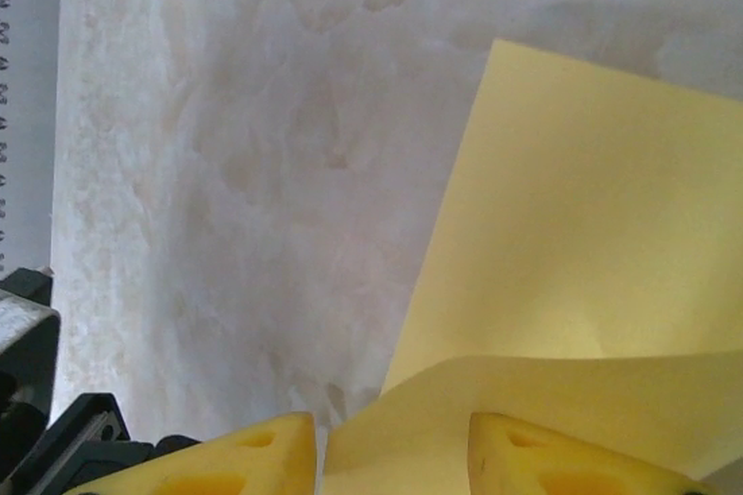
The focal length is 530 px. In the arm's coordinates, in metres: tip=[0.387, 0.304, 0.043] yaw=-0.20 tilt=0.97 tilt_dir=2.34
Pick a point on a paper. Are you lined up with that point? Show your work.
Paper: pixel (619, 290)
Spot straight below the gripper: (492, 411)
Offset right in the image ≈ 0.027 m
Offset up in the image ≈ 0.026 m
Image right, in the arm's axes = (cos(yaw), sin(yaw)) = (cos(-0.20), sin(-0.20)) = (0.980, -0.199)
Image up, in the arm's axes = (-sin(yaw), cos(yaw)) = (0.199, 0.980)
Move = offset right × image right + offset up × image up = 0.027 × (0.980, -0.199) + 0.026 × (0.199, 0.980) = (0.032, 0.020) m
Goal = tip + move = (0.387, 0.304) + (0.032, 0.020) = (0.419, 0.324) m
Distance to move = √(0.032² + 0.020²) = 0.038 m
Lined up (within 0.02 m)? 0.038 ≥ 0.02, so no
